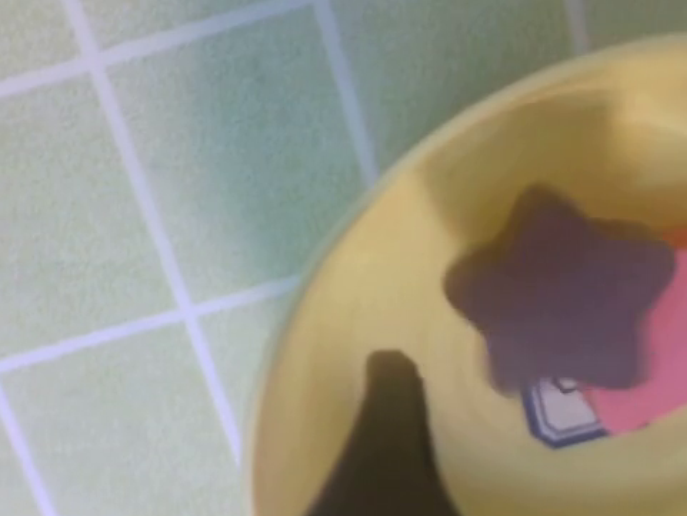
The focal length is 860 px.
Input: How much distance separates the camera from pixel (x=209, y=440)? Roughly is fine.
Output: 0.17 meters
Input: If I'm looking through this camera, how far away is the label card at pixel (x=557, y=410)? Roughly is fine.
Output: 0.17 meters
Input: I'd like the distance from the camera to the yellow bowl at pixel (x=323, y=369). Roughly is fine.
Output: 0.16 meters
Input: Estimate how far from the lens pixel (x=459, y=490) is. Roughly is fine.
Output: 0.17 meters
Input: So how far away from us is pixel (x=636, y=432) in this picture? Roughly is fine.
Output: 0.18 meters
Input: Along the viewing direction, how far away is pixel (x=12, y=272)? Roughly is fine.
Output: 0.16 meters
